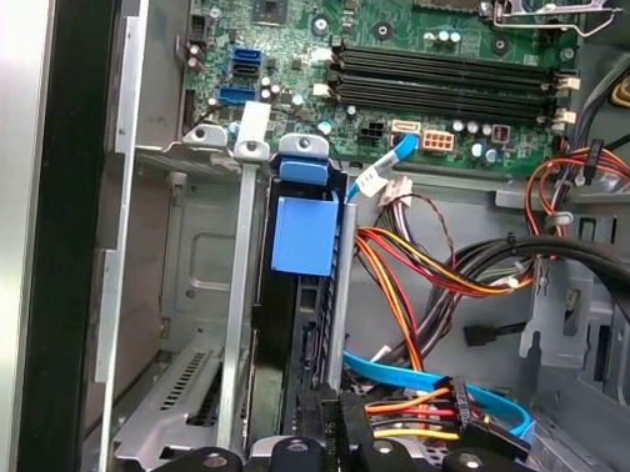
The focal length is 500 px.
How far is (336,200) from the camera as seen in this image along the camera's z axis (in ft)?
0.58

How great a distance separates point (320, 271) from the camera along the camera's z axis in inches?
6.93

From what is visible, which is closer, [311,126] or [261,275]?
[261,275]

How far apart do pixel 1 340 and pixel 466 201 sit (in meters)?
0.33

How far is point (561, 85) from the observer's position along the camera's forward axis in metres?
0.30

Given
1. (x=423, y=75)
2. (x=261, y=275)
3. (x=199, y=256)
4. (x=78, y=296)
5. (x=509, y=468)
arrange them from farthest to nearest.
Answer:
(x=199, y=256) → (x=423, y=75) → (x=261, y=275) → (x=78, y=296) → (x=509, y=468)

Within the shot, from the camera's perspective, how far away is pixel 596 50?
1.076ft

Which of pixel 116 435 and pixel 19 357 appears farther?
pixel 19 357

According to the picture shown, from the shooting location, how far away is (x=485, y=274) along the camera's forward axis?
0.30 meters

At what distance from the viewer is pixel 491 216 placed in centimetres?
33.3

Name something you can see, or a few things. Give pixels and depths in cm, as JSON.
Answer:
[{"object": "disk", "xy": [305, 292], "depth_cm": 18.1}]

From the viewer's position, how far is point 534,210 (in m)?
0.32

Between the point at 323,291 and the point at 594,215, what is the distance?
7.51 inches

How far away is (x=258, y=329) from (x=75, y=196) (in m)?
0.08

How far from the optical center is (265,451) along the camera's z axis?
4.65 inches

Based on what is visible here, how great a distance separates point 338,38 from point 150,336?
0.21m

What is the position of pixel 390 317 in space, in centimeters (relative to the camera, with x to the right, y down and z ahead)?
(5.0, 5.5, 33.4)

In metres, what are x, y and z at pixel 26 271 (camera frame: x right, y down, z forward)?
(-0.195, 0.024, 0.328)
